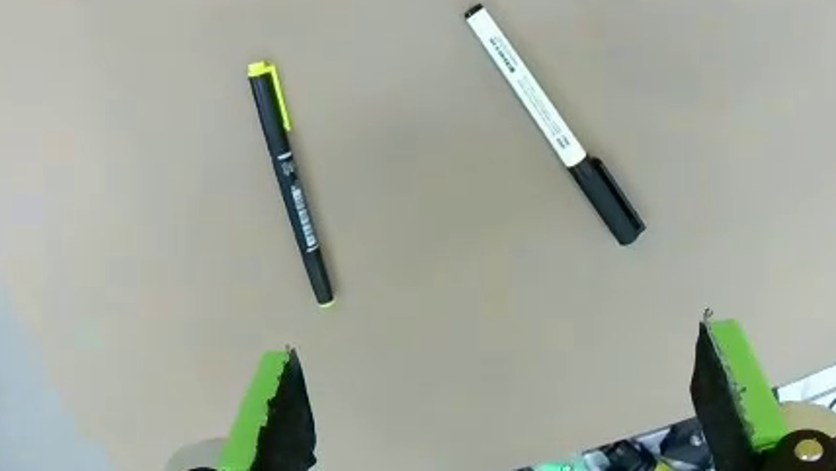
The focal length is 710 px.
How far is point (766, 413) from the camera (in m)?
0.097
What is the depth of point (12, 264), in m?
0.396
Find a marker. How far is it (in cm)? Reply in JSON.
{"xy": [586, 169], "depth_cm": 33.0}
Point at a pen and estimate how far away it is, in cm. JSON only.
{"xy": [264, 81], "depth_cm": 33.5}
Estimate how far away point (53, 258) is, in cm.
38.9
